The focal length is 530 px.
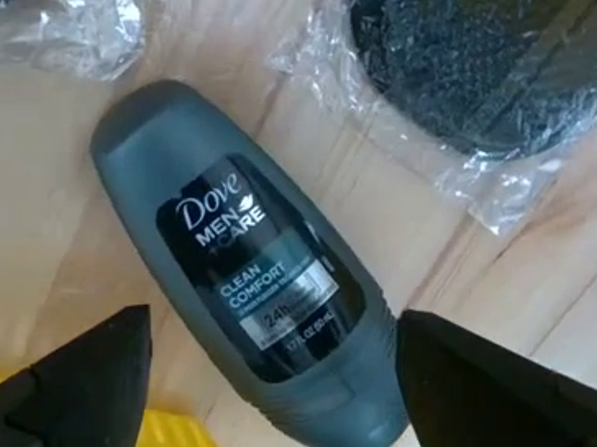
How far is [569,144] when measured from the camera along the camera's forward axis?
0.185 meters

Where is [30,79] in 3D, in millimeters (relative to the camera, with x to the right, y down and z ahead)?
(-61, -33, 115)

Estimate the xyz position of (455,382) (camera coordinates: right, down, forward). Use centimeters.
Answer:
(2.4, 2.5, 8.6)

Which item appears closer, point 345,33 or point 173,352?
point 345,33

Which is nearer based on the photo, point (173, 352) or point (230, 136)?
point (230, 136)

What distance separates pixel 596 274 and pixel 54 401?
211mm

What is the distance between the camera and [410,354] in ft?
0.331

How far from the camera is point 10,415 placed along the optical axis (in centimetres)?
5.7

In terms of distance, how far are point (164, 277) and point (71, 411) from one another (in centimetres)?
6.0

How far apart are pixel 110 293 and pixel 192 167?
5.2 centimetres

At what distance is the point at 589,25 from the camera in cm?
16.1

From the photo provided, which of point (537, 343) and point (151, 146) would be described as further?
point (537, 343)

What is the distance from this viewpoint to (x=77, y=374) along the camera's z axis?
69mm

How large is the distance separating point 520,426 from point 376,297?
0.066 m

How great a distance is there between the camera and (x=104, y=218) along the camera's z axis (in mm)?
135

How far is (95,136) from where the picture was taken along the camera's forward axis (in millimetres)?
123

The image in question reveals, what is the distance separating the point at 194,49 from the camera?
0.417ft

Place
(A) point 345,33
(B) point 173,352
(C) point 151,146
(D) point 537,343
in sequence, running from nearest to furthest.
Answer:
1. (C) point 151,146
2. (A) point 345,33
3. (B) point 173,352
4. (D) point 537,343

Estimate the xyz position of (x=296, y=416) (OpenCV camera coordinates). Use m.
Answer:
(-0.001, 0.048, 0.132)

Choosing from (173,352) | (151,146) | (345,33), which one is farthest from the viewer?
(173,352)

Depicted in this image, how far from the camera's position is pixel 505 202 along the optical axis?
18.6 cm

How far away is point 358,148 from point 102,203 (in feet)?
0.240

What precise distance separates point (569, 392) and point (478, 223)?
0.378 ft
